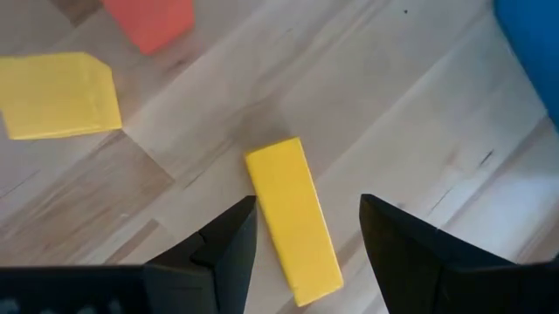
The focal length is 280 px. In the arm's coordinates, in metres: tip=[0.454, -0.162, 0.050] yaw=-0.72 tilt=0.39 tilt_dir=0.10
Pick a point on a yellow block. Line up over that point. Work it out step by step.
Yellow block: pixel (278, 168)
Going straight down, the gripper lands at: (284, 187)
Offset right in the image: about -0.004 m
Offset up in the image: about 0.010 m
Image right, in the arm's axes = (cos(yaw), sin(yaw)) = (cos(-0.72), sin(-0.72)) = (0.752, -0.659)
Image up, in the arm's axes = (-sin(yaw), cos(yaw)) = (0.659, 0.752)
Move = offset right * image right + offset up * image up = -0.004 * (0.752, -0.659) + 0.010 * (0.659, 0.752) = (0.004, 0.010) m
New position = tip + move = (0.454, -0.162) + (0.004, 0.010) = (0.458, -0.152) m
Length of the move = sqrt(0.004^2 + 0.010^2) = 0.011 m
Already lined up (within 0.02 m)? 0.011 < 0.02, so yes
